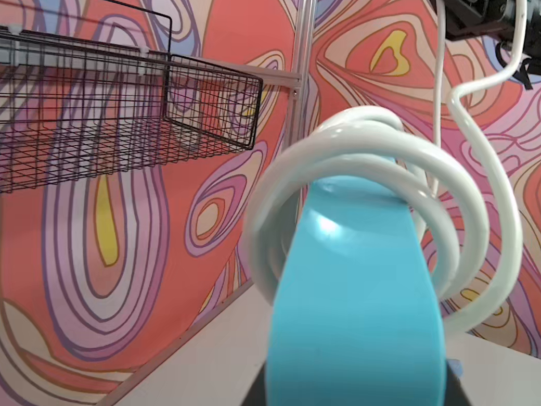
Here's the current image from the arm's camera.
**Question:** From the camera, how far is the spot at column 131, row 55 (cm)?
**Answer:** ~44.7 centimetres

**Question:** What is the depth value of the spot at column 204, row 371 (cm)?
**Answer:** ~63.4 centimetres

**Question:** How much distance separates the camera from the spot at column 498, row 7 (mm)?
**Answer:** ~266 millimetres

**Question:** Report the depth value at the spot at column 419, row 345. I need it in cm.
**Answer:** ~6.2 centimetres

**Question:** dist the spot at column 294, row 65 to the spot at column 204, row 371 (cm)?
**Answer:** ~61.1 centimetres

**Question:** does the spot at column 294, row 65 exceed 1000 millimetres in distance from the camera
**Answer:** no

